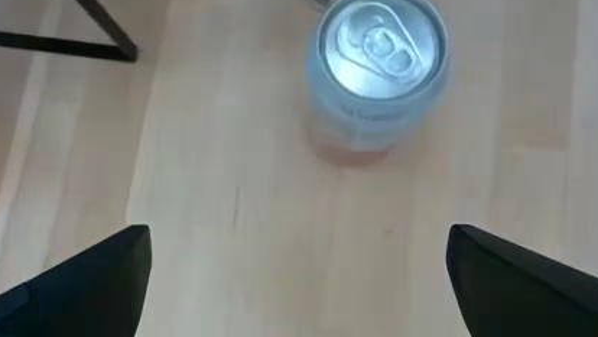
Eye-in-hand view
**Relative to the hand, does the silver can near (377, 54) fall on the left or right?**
right

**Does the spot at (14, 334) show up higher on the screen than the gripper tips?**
no

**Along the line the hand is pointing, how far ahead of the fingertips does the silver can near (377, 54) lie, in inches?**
around 4in

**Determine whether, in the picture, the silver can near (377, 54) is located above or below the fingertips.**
above

